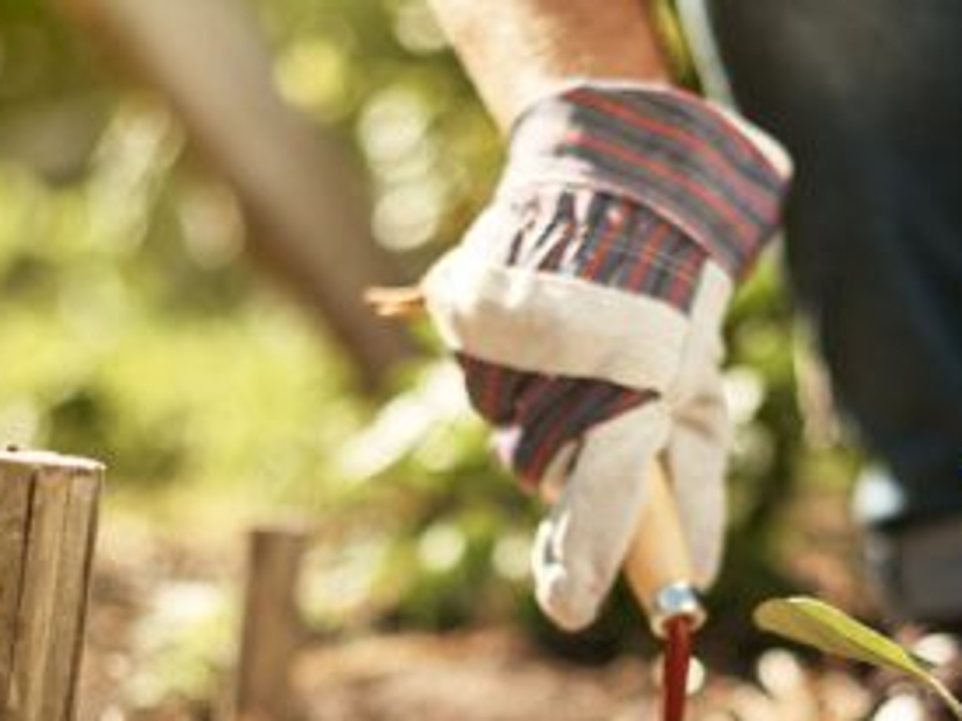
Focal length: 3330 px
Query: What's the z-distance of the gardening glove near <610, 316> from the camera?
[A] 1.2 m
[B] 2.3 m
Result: A
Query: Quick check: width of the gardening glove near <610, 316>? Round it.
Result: 0.1 m.
